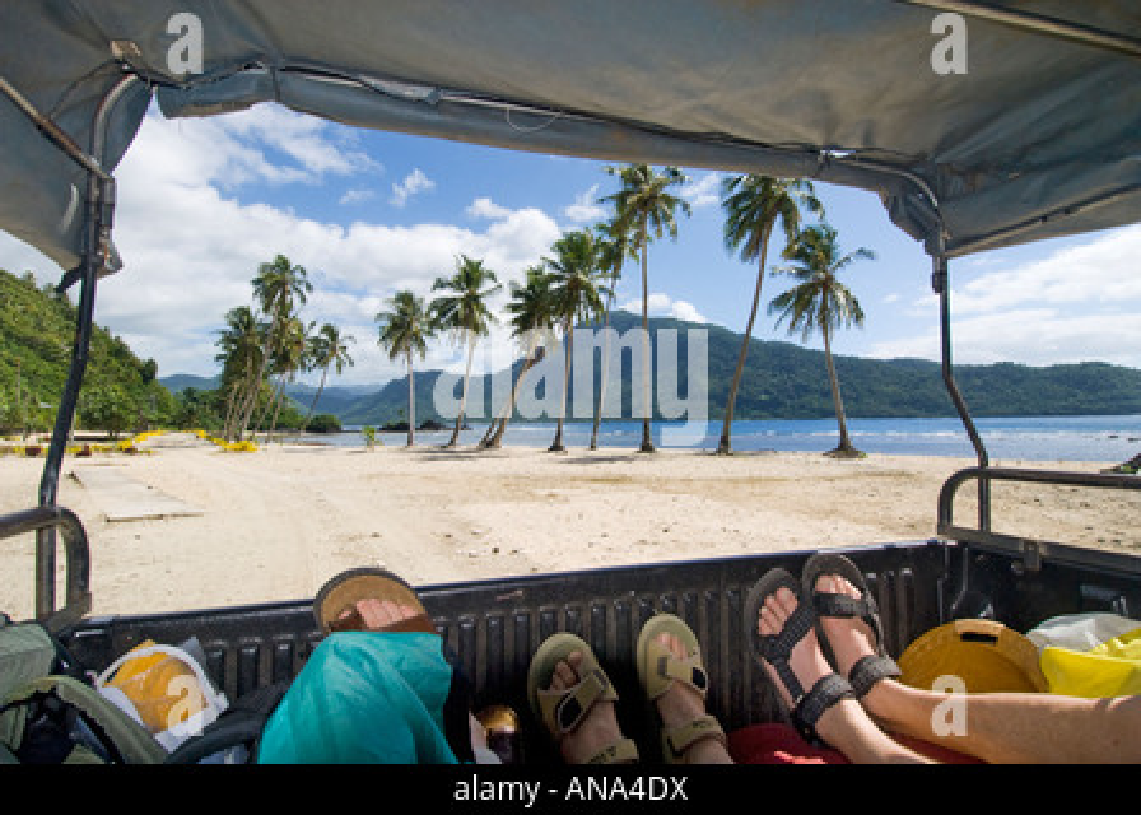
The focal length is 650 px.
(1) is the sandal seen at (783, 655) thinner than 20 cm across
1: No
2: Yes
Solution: 2
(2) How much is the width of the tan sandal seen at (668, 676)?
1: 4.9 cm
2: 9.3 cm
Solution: 2
